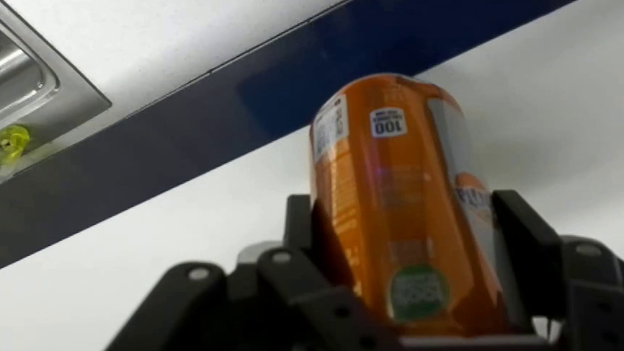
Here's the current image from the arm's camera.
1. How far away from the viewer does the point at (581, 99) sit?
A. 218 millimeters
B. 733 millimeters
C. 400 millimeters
A
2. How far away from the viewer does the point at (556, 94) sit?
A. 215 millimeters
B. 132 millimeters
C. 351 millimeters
A
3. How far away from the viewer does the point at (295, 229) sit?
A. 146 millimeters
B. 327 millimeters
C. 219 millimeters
A
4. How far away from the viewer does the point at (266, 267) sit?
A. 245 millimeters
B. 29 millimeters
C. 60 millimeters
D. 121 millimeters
D
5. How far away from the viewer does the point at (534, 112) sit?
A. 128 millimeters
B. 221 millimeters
B
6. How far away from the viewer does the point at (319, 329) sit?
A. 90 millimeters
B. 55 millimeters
A
